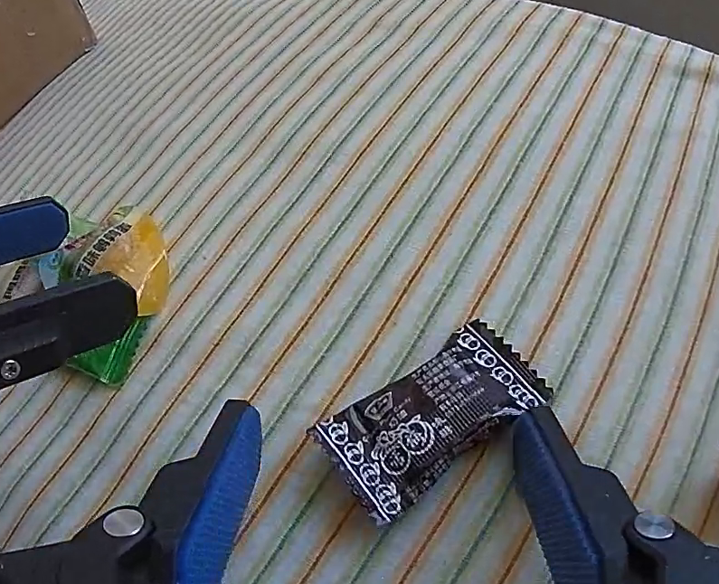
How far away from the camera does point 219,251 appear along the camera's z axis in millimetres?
165

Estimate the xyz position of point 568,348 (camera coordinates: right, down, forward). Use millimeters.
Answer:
(51, 14, 128)

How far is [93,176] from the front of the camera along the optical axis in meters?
0.200

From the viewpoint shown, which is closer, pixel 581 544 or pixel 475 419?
pixel 581 544

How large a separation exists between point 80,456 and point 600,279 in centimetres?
15.0

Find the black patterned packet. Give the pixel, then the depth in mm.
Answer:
(432, 419), 119 mm

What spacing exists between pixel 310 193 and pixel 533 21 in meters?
0.117

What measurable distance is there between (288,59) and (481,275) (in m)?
0.128

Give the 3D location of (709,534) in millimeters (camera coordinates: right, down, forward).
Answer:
(76, 54, 96)

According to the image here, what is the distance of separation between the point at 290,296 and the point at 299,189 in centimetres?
3.9

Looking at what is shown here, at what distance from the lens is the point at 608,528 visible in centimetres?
7.4

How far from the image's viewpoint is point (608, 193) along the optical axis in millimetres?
148

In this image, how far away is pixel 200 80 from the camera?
0.217 m

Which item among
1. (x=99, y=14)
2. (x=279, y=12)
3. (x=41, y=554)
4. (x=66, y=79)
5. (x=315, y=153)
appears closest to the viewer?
(x=41, y=554)

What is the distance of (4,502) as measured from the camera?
0.432ft

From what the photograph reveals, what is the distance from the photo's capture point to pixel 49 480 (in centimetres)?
13.4

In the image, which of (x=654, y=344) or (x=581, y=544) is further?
(x=654, y=344)

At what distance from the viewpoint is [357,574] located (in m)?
0.111
